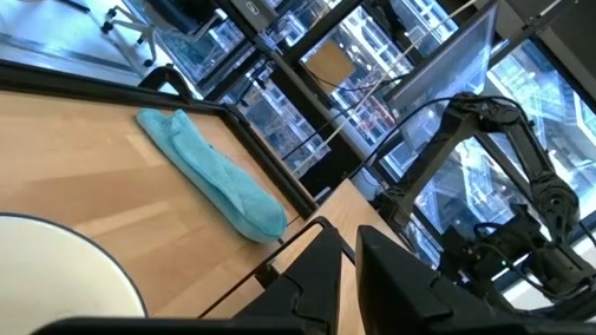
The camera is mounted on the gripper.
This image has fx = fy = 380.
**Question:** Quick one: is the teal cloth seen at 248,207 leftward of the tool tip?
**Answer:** Yes.

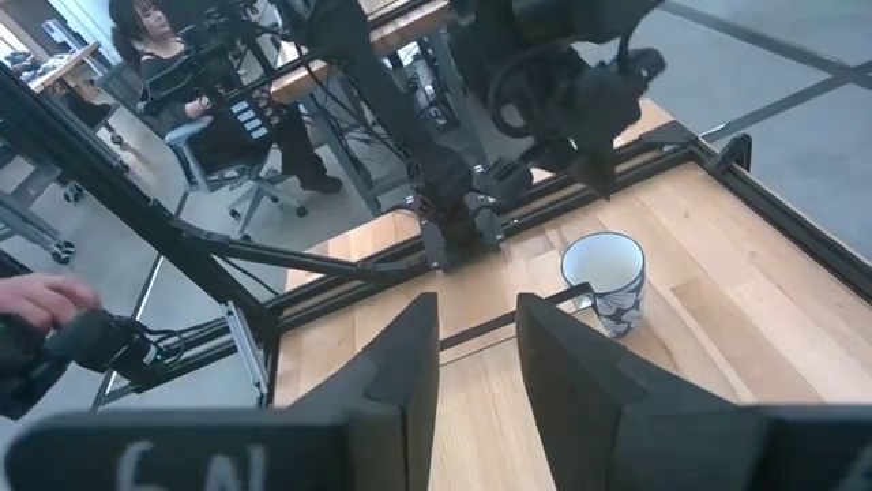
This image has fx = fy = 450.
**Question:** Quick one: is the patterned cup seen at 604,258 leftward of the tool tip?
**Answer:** No.

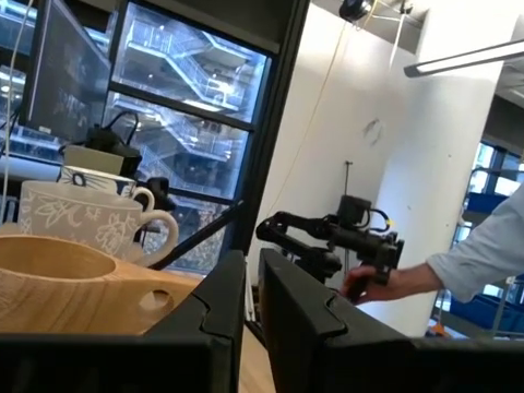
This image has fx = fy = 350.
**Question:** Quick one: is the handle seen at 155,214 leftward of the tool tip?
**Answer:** Yes.

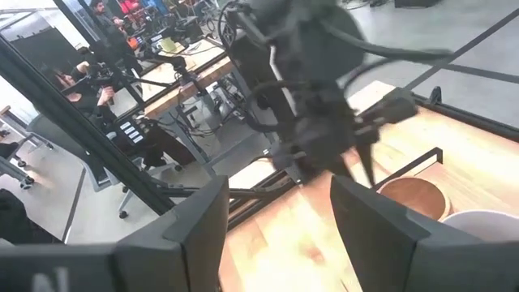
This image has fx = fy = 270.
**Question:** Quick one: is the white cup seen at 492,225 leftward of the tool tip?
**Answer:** No.

